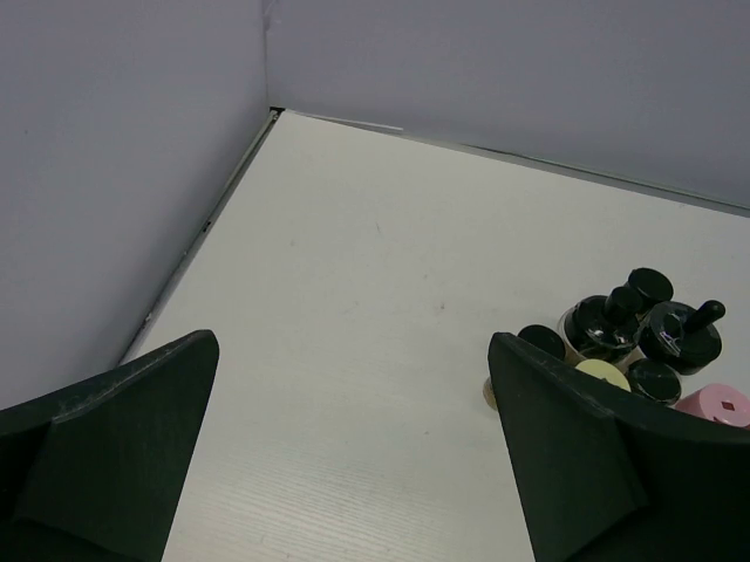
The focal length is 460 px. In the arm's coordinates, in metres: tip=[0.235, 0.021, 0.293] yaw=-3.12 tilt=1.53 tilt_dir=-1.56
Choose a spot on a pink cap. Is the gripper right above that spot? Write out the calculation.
Pink cap: pixel (717, 403)
Where the gripper would land: (335, 515)
Gap right in the image ~ 0.289 m
Gap up in the image ~ 0.063 m
Image right, in the arm's axes = (cos(yaw), sin(yaw)) = (cos(-3.12), sin(-3.12)) = (-1.000, -0.022)
Image up, in the arm's axes = (-sin(yaw), cos(yaw)) = (0.022, -1.000)
Move = gap right * image right + gap up * image up = 0.289 * (-1.000, -0.022) + 0.063 * (0.022, -1.000) = (-0.288, -0.069) m
Goal = tip + move = (0.235, 0.021) + (-0.288, -0.069) = (-0.053, -0.048) m
Distance to move = sqrt((-0.288)**2 + (-0.069)**2) = 0.296 m
Lined up (within 0.02 m)? 0.296 >= 0.02, so no
